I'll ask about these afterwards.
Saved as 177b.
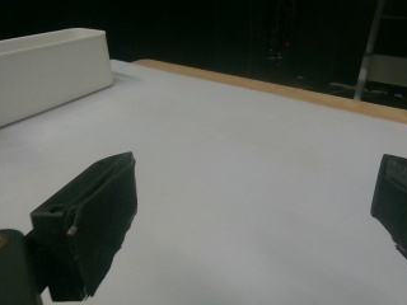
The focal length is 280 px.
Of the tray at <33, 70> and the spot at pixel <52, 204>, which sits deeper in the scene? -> tray at <33, 70>
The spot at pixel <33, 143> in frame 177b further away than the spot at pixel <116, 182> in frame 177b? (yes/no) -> Yes
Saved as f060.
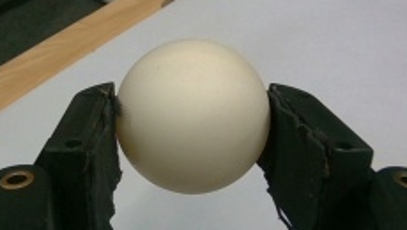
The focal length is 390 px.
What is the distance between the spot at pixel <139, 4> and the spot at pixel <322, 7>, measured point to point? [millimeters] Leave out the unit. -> 235
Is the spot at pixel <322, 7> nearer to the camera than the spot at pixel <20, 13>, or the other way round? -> spot at pixel <322, 7>
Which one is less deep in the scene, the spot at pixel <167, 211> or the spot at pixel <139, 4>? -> spot at pixel <167, 211>
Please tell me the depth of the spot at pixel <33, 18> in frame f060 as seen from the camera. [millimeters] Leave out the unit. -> 1653
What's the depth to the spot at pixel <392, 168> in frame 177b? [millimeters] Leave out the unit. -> 77
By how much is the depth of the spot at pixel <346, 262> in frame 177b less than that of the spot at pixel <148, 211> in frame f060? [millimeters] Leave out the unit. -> 85
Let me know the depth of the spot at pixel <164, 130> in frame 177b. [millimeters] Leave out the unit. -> 378
